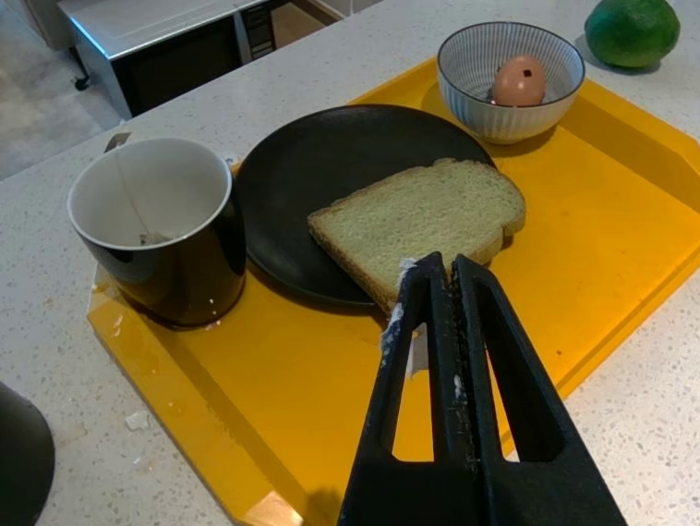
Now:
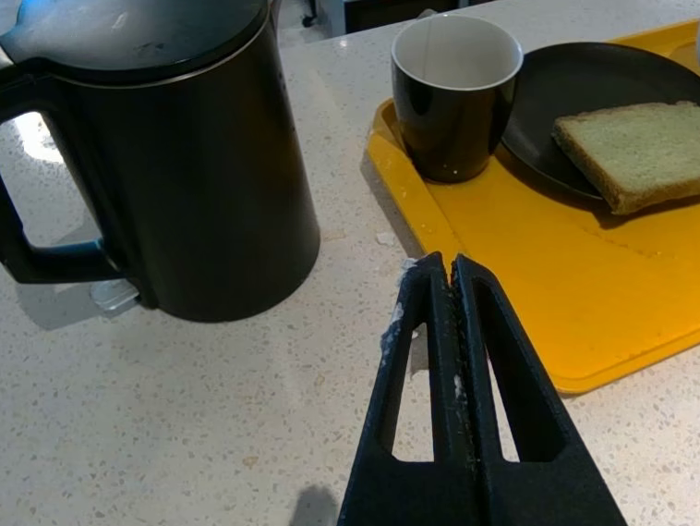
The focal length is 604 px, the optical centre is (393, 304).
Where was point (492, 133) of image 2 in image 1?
[231, 259]
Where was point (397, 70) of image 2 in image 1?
[84, 235]
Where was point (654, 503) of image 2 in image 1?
out of view
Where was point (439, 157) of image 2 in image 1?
[178, 302]
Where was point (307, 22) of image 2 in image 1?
[80, 85]
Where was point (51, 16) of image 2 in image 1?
out of view
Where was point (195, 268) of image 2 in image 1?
out of view
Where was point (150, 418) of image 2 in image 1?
out of view
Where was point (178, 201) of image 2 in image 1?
out of view
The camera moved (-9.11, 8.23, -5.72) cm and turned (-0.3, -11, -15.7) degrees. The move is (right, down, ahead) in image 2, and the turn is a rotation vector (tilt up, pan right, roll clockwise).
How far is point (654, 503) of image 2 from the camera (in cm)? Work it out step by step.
In image 1: out of view, so can't triangulate
Depth: about 33.8 cm
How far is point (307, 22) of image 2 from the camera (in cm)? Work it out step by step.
In image 1: (80, 85)
Lens distortion: small
Without the rotation = (80, 85) rotated by (0.3, 11, 15.7) degrees = (278, 39)
Parallax in x = 278 - 307 = -29 px
Pixels from centre = 278 - 393 = -115 px
Depth = (focal length * move right - pixels from centre * move ahead) / parallax = (604 * (-9.11) - (-115) * (-5.72)) / (-29) = (-5502.44 - 657.8) / (-29) = -6160.24 / (-29) = 212.4 cm
